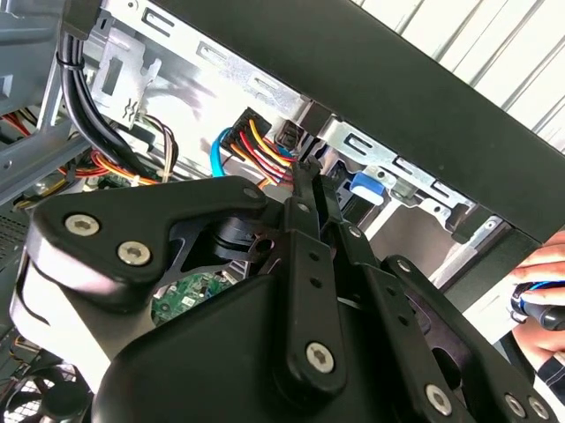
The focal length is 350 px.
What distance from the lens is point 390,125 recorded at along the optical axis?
14.0 centimetres

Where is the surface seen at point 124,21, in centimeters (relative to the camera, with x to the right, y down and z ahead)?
(-5.8, -7.0, 12.8)

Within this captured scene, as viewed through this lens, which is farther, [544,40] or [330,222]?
[544,40]

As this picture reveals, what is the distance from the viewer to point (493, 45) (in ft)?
0.930

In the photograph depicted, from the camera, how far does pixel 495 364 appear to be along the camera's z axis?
9.0cm

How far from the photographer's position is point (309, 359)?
63mm

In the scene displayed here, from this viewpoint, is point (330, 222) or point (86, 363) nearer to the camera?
point (86, 363)

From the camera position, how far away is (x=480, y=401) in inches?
3.25

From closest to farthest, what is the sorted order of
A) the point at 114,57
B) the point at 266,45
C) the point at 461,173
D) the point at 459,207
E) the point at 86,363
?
the point at 86,363, the point at 266,45, the point at 461,173, the point at 459,207, the point at 114,57

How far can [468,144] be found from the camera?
0.143 metres

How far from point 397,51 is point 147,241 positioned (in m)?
0.109

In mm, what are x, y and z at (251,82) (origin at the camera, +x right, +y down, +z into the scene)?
(-12, -49, 135)

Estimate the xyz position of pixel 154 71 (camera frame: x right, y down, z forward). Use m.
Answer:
(-0.088, -0.096, 0.241)

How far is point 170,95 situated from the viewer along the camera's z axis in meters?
0.305

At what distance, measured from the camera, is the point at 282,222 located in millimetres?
117

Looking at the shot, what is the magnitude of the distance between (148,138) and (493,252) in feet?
0.926

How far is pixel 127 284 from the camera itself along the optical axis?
66mm

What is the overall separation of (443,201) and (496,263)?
4.4 centimetres

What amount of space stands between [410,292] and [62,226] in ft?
0.318

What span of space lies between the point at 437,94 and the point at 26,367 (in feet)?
1.385

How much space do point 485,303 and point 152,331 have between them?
45.3cm

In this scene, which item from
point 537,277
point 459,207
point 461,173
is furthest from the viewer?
point 537,277
